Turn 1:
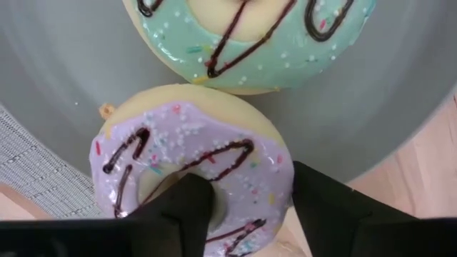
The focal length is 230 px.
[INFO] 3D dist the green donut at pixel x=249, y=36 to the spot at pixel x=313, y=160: 8 centimetres
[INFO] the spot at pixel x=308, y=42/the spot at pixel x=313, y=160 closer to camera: The spot at pixel x=308, y=42
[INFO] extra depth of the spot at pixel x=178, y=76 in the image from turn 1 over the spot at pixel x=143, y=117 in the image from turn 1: 4 centimetres
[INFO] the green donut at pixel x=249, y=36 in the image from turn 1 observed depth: 7 centimetres
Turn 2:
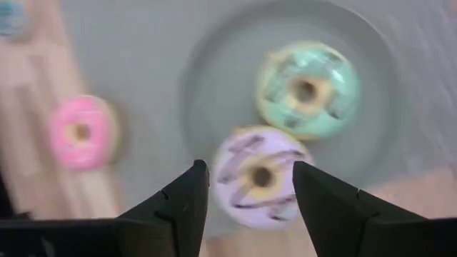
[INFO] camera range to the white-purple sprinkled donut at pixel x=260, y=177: 18 centimetres
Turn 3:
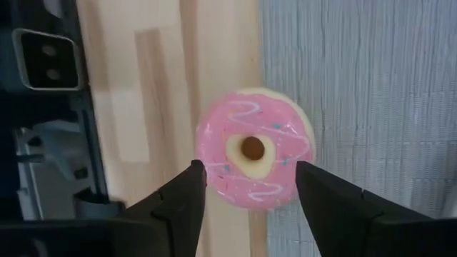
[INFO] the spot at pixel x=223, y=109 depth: 15 centimetres
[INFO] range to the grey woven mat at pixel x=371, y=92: 14 centimetres
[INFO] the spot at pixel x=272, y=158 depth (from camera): 14 centimetres
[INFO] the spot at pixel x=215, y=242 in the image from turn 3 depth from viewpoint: 20 centimetres
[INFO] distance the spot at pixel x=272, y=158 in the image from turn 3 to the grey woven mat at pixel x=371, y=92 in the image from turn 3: 7 centimetres
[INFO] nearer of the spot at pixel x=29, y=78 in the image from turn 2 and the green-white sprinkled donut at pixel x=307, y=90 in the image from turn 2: The green-white sprinkled donut at pixel x=307, y=90 in the image from turn 2
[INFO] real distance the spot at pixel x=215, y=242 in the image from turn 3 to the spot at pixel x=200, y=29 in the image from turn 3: 18 centimetres
